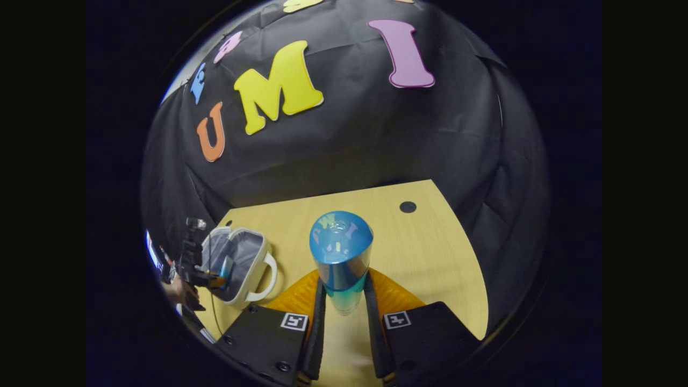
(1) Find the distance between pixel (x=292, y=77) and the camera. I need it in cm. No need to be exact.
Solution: 42cm
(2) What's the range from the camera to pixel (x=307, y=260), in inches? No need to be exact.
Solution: 17in
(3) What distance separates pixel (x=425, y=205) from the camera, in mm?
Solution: 513mm
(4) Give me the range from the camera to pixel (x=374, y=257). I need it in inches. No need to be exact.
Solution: 16in
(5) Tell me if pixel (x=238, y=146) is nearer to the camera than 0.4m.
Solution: Nope
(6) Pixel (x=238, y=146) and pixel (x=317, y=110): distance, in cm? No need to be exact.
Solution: 40cm
